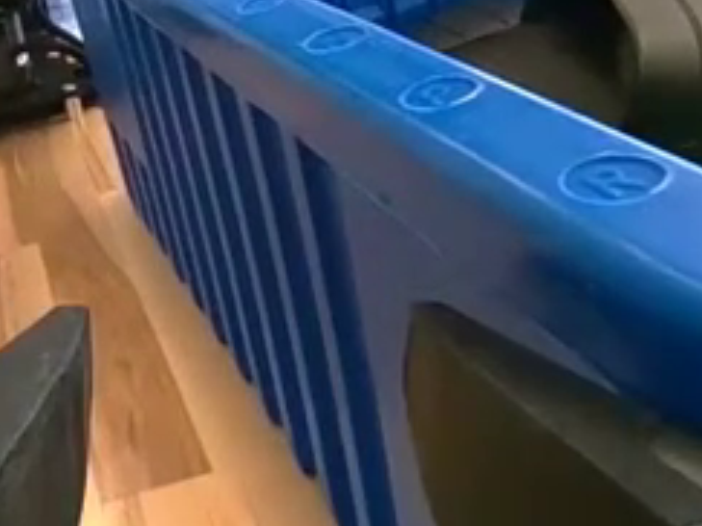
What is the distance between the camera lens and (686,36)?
1.241 feet

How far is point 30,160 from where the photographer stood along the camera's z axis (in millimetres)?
636

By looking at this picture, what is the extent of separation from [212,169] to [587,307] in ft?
0.67

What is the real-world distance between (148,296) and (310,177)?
0.944 ft

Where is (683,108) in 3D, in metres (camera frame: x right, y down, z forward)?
(0.122, -0.059, 0.378)

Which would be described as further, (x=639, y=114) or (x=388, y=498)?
(x=639, y=114)

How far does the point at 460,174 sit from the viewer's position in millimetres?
113

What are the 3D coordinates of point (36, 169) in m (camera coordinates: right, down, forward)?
(-0.215, -0.064, 0.619)

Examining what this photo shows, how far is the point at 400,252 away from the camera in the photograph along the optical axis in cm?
16.9

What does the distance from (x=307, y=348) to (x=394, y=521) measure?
0.05 metres

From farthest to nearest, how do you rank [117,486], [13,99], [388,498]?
[13,99] > [117,486] > [388,498]

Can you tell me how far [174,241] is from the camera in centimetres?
41.9

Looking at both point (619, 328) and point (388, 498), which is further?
point (388, 498)

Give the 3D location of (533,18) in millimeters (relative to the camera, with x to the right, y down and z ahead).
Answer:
(83, -114, 451)

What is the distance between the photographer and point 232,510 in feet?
1.12

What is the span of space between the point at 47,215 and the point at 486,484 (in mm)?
510

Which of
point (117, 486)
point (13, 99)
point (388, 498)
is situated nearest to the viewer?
point (388, 498)

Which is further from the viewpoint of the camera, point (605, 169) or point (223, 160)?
point (223, 160)

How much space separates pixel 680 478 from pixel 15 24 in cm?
70.7

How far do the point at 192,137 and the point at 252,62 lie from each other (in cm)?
13.1

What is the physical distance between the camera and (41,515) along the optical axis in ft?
0.26

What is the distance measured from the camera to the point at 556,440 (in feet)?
0.25

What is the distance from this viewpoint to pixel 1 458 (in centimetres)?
6.7
